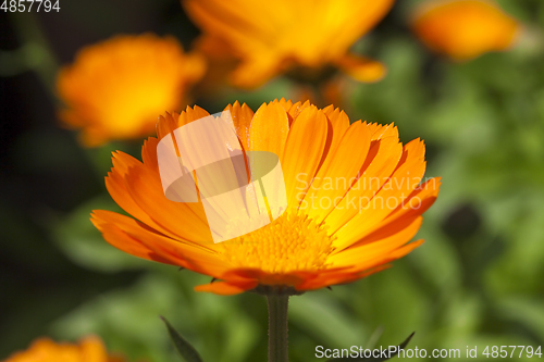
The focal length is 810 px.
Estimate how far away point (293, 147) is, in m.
0.12
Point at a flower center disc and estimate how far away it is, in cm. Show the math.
Pixel: (282, 246)
Edge pixels: (223, 252), (332, 240)
Size in the image = √((332 − 223)² + (252 − 240)²) = 110 px
Physical size ≈ 1.7 cm
Depth = focal length × physical size ÷ size in the image = 810 × 1.7 ÷ 110 = 12.5 cm
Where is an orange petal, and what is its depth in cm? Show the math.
Pixel: (304, 152)
Edge pixels: (291, 206), (314, 107)
Size in the image = √((314 − 291)² + (206 − 107)²) = 102 px
Physical size ≈ 1.6 cm
Depth = focal length × physical size ÷ size in the image = 810 × 1.6 ÷ 102 = 12.7 cm
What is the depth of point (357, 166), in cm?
11.9
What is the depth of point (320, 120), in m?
0.12
